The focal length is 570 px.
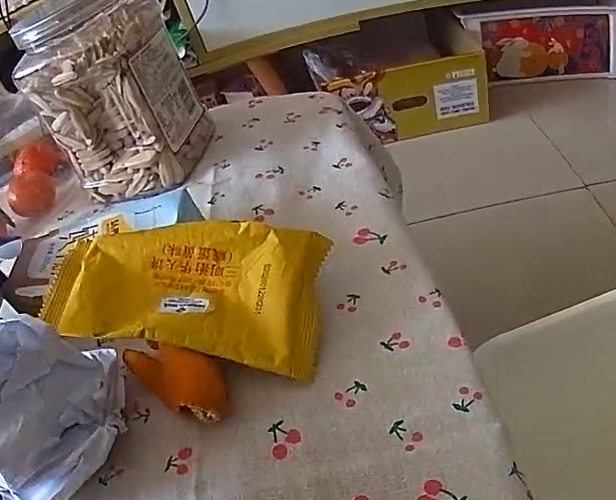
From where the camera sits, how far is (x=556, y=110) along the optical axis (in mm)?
907

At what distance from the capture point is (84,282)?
25.3 cm

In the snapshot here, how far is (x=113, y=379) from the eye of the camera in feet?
0.779

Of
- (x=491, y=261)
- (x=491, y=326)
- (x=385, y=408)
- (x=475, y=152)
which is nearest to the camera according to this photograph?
(x=385, y=408)

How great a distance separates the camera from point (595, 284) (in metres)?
0.622

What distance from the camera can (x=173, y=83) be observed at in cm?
37.1

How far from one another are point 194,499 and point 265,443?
0.037 metres

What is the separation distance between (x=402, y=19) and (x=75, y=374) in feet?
3.369

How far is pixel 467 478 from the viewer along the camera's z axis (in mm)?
190

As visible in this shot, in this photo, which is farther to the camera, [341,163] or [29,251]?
[341,163]

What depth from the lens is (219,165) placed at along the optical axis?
380 millimetres

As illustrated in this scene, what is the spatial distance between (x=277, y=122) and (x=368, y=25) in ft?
2.281

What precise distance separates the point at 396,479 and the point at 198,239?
0.466ft

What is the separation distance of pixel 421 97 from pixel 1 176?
66.6 cm

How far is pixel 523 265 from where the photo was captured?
2.198ft

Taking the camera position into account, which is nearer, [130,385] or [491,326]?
[130,385]

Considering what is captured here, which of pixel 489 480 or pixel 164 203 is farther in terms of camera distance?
pixel 164 203

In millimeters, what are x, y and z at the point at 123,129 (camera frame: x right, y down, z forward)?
(-120, -84, 361)

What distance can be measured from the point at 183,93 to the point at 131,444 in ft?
0.812

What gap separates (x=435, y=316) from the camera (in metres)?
0.251

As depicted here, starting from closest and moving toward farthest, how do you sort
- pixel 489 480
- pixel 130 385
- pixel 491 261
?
1. pixel 489 480
2. pixel 130 385
3. pixel 491 261

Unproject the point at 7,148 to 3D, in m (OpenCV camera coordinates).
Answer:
(-0.219, -0.085, 0.379)

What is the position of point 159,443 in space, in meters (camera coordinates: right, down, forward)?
(-0.064, 0.082, 0.229)
